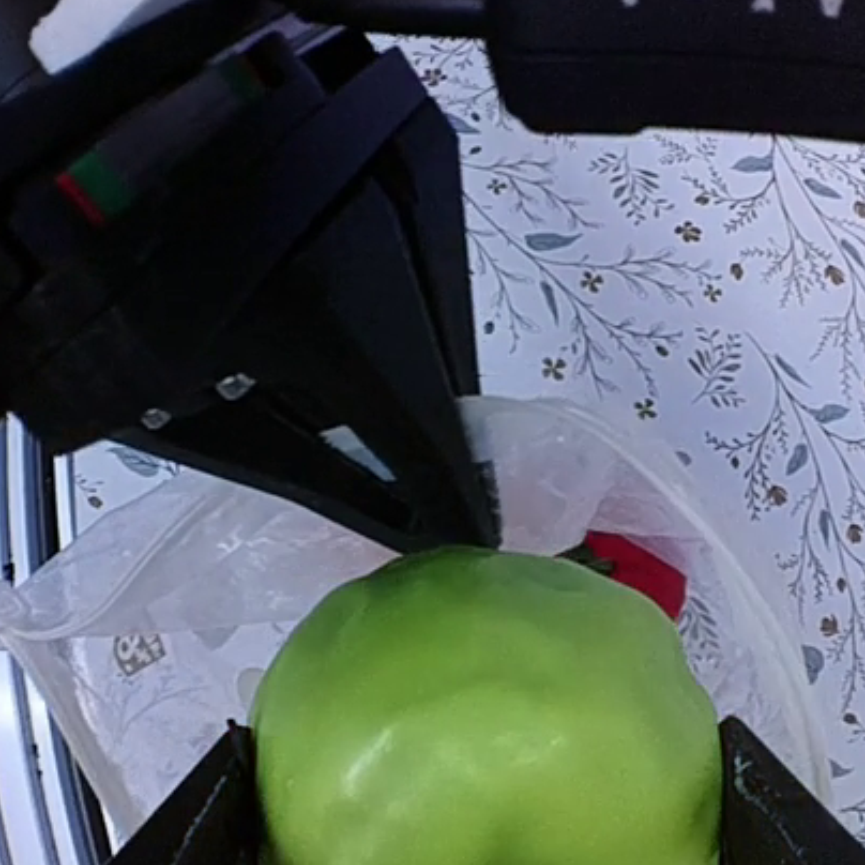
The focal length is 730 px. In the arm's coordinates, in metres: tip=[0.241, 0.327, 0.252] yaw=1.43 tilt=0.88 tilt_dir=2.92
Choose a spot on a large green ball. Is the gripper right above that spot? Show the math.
Large green ball: pixel (484, 739)
Going straight down, the gripper lands at: (485, 762)
Error right in the picture ≈ -0.003 m
Error up in the picture ≈ 0.005 m
Picture right, in the arm's axes = (cos(yaw), sin(yaw)) = (cos(1.43), sin(1.43)) = (0.140, 0.990)
Picture up, in the arm's axes = (-sin(yaw), cos(yaw)) = (-0.990, 0.140)
Move = error right × picture right + error up × picture up = -0.003 × (0.140, 0.990) + 0.005 × (-0.990, 0.140) = (-0.005, -0.002) m
New position = tip + move = (0.241, 0.327) + (-0.005, -0.002) = (0.236, 0.325) m
Distance to move = √((-0.005)² + (-0.002)²) = 0.005 m
Lined up (within 0.02 m)? 0.005 < 0.02, so yes
